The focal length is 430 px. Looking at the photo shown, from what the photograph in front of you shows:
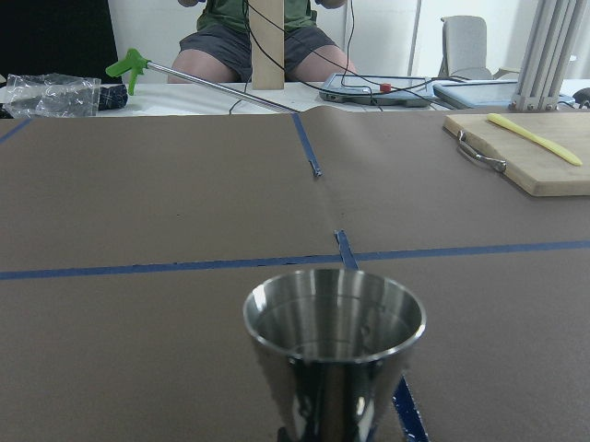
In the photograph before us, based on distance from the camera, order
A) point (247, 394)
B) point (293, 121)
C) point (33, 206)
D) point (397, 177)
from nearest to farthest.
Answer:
point (247, 394)
point (33, 206)
point (397, 177)
point (293, 121)

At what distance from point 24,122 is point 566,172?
72.6 centimetres

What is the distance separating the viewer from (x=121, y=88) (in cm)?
107.4

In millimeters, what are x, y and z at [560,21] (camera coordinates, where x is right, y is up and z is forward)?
(392, 299, 629)

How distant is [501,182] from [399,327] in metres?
0.36

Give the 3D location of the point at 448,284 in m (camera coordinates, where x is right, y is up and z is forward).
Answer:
(0.112, -0.045, 0.313)

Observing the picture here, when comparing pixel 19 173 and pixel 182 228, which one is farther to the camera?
pixel 19 173

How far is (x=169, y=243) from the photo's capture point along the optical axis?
0.36 m

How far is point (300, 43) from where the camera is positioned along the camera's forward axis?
1472 millimetres

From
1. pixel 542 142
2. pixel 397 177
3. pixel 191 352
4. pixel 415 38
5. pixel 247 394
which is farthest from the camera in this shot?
pixel 415 38

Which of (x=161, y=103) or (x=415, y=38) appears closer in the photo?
(x=161, y=103)

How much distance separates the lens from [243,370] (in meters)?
0.24

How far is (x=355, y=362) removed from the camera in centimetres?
13.9

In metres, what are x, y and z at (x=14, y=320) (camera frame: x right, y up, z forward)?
(-0.183, -0.064, 0.278)

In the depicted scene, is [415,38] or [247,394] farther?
[415,38]

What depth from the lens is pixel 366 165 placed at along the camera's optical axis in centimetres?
50.8

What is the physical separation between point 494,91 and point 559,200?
0.83 metres

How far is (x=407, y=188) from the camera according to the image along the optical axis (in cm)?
45.5

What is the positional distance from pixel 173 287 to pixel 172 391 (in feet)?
0.30

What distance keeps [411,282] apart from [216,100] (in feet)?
3.13

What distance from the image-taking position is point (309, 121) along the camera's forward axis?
64.8 cm

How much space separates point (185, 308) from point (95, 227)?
14.6 cm

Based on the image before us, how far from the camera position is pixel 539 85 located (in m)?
0.68
